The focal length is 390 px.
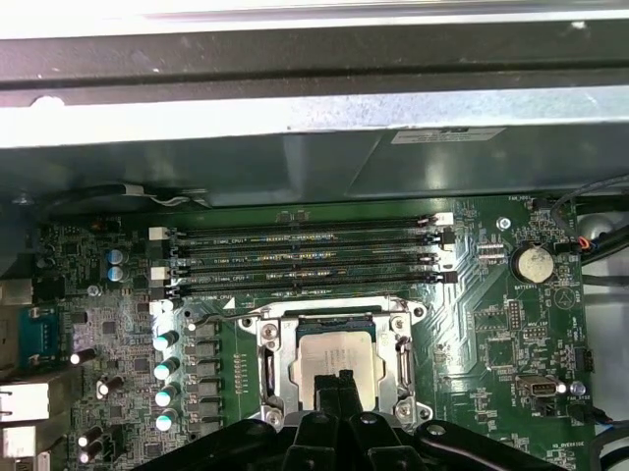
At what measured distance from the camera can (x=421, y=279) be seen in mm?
214

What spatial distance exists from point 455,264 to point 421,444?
12.9 centimetres

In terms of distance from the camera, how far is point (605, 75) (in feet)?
0.23

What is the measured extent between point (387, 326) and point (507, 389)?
3.07 inches

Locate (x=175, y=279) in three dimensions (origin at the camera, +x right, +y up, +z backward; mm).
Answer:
(-71, -21, -202)

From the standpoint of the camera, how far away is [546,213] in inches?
8.70

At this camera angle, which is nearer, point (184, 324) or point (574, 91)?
point (574, 91)

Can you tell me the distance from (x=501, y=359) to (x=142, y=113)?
22.0 cm

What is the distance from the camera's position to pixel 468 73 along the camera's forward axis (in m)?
0.07

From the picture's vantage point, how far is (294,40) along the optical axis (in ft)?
0.22

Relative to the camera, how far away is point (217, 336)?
211mm

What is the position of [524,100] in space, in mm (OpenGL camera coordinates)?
(38, 25, -69)

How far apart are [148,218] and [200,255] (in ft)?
0.12

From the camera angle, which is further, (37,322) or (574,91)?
(37,322)

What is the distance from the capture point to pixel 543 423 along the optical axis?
21.5cm

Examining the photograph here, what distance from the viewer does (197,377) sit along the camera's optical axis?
0.21 metres

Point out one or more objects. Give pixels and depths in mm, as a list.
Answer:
- cpu cover (274, 361): 206 mm
